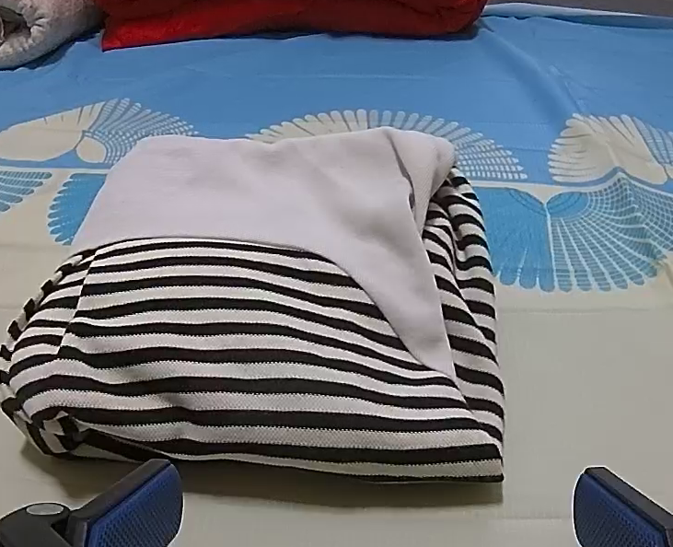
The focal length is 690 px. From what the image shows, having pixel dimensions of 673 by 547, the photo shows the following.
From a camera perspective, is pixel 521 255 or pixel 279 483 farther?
pixel 521 255

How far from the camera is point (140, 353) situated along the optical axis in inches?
12.69

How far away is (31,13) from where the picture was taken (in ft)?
2.908

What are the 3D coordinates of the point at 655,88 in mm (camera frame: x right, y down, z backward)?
(414, -248, -816)

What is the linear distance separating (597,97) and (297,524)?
0.664 metres

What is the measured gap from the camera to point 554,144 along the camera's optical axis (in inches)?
26.39

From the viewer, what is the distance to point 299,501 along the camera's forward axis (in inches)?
12.89

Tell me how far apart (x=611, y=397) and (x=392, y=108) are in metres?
0.461

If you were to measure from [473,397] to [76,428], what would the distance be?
0.206 metres

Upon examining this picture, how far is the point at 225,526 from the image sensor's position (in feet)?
1.033

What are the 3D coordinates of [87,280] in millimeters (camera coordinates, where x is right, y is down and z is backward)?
(-135, 3, -356)

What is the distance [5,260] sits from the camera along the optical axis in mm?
512

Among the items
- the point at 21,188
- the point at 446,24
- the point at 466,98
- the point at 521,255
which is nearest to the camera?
the point at 521,255

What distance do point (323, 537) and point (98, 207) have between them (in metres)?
0.256

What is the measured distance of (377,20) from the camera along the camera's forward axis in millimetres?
955

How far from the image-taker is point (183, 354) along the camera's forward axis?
0.324 meters

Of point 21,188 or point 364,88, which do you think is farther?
point 364,88

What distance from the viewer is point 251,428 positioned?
12.43 inches

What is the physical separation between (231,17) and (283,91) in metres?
0.242

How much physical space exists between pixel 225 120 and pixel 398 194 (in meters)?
0.370

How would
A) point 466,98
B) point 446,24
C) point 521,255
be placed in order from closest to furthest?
1. point 521,255
2. point 466,98
3. point 446,24

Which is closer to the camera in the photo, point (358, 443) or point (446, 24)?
point (358, 443)

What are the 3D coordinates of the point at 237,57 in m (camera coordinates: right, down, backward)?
(-0.135, -0.293, -0.899)
